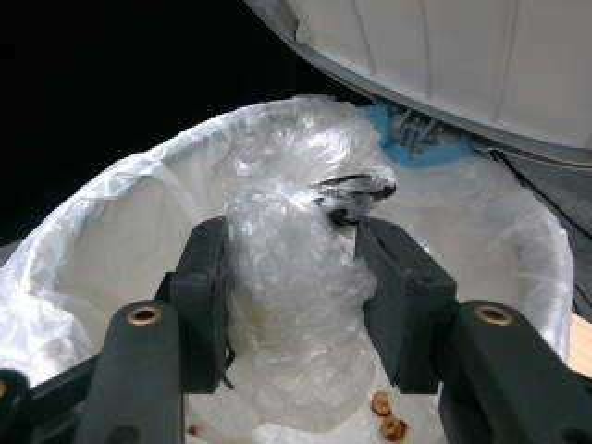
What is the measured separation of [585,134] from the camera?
0.518 ft

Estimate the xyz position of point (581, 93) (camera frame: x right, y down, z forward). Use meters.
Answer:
(0.094, -0.043, 0.142)

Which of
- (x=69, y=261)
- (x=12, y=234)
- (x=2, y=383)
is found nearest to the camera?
(x=2, y=383)

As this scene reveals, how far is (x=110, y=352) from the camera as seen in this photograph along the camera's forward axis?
0.190 ft

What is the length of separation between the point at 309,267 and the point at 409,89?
14.6 cm

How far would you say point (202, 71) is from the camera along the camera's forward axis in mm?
1060

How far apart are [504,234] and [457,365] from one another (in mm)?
139

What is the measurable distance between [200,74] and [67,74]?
0.340 m

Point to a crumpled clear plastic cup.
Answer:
(283,213)

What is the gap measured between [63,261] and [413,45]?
17.3 centimetres

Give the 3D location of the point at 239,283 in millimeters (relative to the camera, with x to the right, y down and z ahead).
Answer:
(-13, 15, 94)

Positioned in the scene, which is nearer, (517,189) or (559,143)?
(559,143)

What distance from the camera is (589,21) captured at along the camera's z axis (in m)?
0.116

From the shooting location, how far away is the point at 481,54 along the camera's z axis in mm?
156

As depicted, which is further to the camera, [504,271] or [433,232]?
[433,232]

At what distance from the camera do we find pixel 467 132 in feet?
0.699

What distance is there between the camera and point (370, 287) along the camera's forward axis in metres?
0.092

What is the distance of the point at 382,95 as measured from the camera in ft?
0.711
